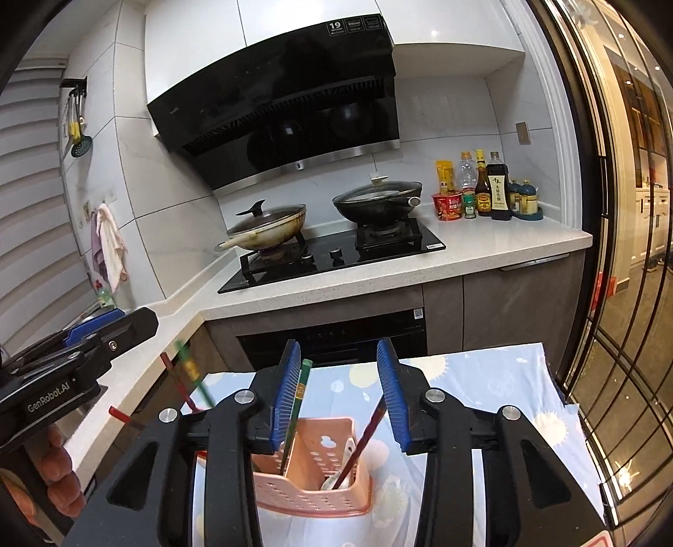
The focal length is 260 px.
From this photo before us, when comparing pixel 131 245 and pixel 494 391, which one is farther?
pixel 131 245

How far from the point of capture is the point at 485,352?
0.387m

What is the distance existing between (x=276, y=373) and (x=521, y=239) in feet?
2.709

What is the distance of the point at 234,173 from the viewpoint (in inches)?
40.95

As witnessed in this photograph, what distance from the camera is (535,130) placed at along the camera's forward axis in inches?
25.75

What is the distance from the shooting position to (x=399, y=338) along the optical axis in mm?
754

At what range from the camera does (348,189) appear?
112.7 centimetres

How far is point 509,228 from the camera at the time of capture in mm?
753

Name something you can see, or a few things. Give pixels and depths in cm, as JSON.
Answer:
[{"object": "white spoon", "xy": [328, 482], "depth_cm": 24.7}]

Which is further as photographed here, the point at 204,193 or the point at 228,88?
the point at 204,193

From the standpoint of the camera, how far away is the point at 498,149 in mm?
966

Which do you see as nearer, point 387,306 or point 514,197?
point 387,306

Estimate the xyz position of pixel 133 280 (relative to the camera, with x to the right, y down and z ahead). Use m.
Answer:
(-0.748, -0.008, 0.739)

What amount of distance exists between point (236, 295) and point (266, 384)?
29.87 inches

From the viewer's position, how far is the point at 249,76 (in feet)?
2.023

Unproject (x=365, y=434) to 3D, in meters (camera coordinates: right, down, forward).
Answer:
(0.023, 0.129, 0.195)

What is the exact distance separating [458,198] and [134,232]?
1213 mm

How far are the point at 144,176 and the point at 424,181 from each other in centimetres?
115.6
